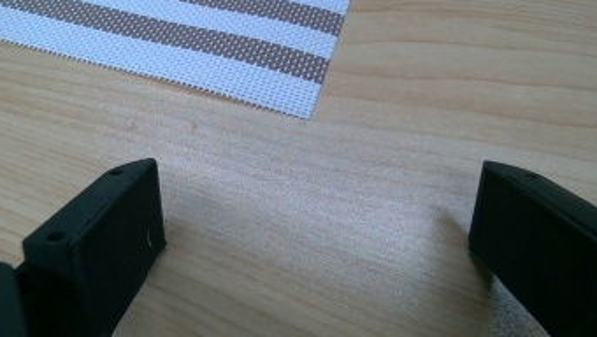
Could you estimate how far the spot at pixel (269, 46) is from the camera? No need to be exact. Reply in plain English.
The spot at pixel (269, 46) lies at roughly 0.13 metres from the camera.
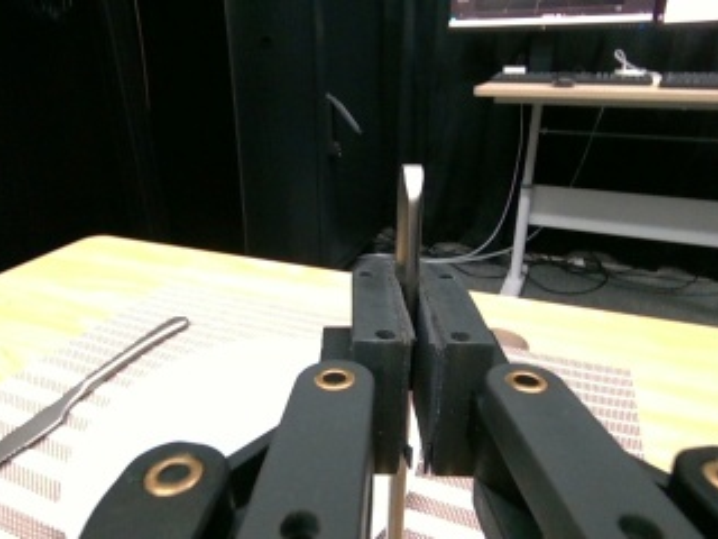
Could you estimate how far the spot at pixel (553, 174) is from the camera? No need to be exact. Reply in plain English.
The spot at pixel (553, 174) lies at roughly 1.81 metres from the camera.
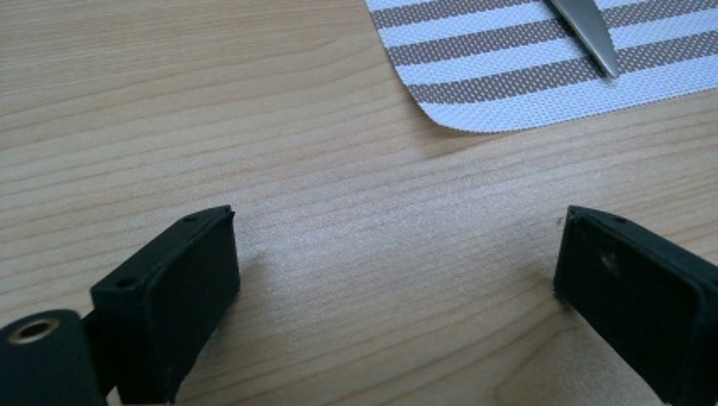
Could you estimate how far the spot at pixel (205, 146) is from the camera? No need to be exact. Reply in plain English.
The spot at pixel (205, 146) lies at roughly 0.12 metres from the camera.
